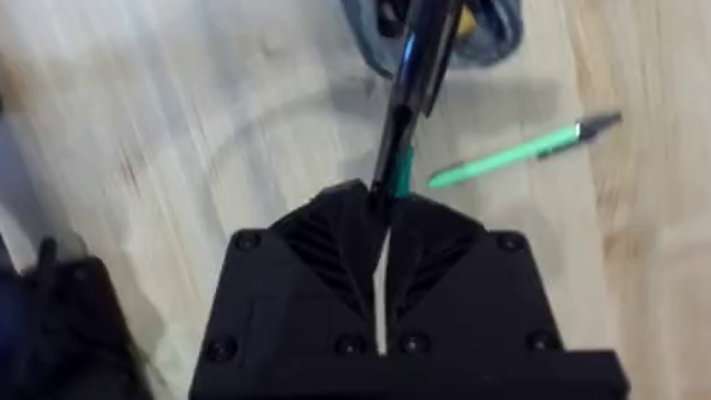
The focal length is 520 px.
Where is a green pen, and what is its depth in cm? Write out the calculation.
Position in the image: (576, 134)
Edge pixels: (432, 187), (620, 117)
Span in the image = sqrt((620 - 432)**2 + (187 - 117)**2) = 201 px
Physical span ~ 14.5 cm
Distance = focal length * physical span / span in the image = 520 * 14.5 / 201 = 37.5 cm
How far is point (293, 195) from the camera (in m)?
0.39
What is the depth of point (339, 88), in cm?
37.6
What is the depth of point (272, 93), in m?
0.38
